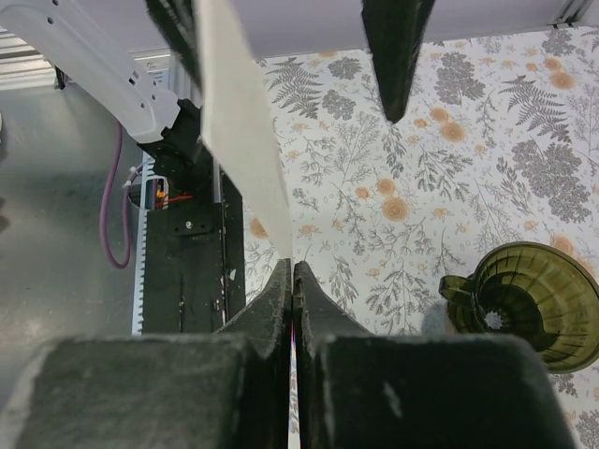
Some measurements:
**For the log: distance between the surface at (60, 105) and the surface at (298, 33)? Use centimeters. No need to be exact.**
47cm.

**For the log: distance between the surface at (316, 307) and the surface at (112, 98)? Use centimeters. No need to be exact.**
41cm.

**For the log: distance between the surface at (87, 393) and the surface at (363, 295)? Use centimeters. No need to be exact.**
49cm.

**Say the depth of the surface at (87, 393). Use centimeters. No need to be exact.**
3cm.

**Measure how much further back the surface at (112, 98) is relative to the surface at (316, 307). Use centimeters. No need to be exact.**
31cm.

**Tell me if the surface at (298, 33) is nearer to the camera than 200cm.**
Yes.

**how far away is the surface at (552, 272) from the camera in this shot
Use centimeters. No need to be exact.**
32cm.

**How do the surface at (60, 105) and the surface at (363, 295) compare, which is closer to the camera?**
The surface at (363, 295).

